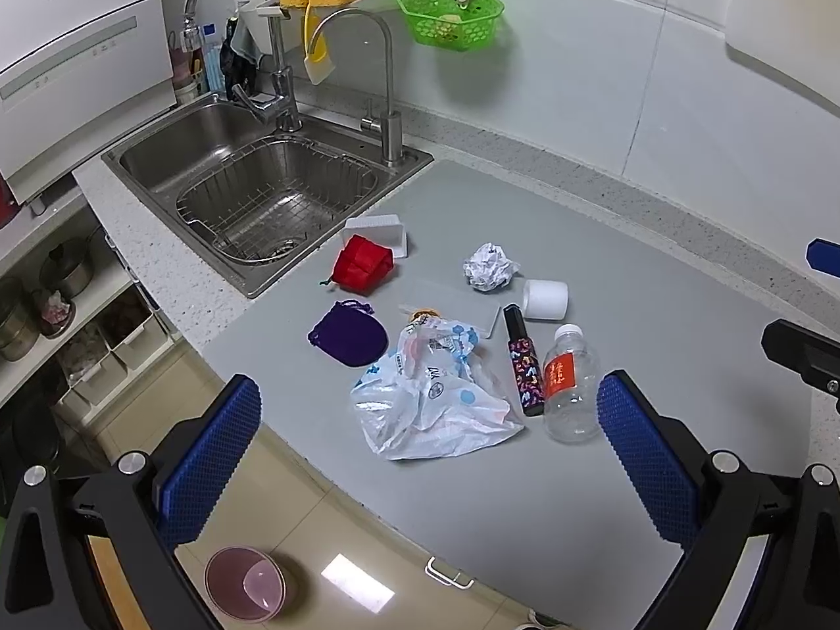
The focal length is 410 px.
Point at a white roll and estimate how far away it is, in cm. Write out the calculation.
Pixel: (544, 299)
Opposite edges: (544, 320), (546, 280)
Apparent span = √((546 − 544)² + (320 − 280)²) = 40 px
True span ≈ 4.4 cm
Depth = focal length × true span ÷ apparent span = 410 × 4.4 ÷ 40 = 45.1 cm
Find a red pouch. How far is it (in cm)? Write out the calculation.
Pixel: (362, 264)
Opposite edges: (348, 291), (375, 244)
Apparent span = √((375 − 348)² + (291 − 244)²) = 54 px
True span ≈ 6.2 cm
Depth = focal length × true span ÷ apparent span = 410 × 6.2 ÷ 54 = 47.1 cm
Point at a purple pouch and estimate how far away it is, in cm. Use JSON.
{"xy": [351, 335], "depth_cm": 42.5}
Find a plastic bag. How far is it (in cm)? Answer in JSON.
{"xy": [420, 403], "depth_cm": 33.8}
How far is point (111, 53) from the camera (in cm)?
64.8
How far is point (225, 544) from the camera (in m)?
0.857
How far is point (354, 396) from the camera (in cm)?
37.2
